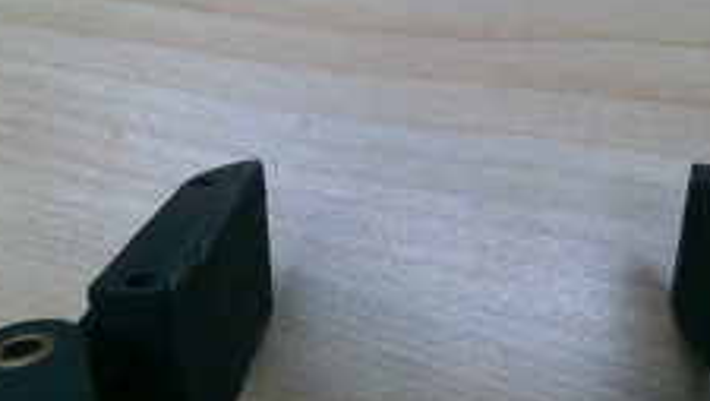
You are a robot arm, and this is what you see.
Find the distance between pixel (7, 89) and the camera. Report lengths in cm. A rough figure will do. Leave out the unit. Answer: 13
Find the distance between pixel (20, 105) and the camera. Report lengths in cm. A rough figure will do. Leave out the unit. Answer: 13
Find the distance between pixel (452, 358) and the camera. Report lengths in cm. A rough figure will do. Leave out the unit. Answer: 10
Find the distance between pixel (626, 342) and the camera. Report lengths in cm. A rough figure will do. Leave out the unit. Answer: 10
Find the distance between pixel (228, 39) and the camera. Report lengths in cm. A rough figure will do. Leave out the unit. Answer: 13
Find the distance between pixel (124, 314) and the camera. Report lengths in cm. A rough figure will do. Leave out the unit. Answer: 6
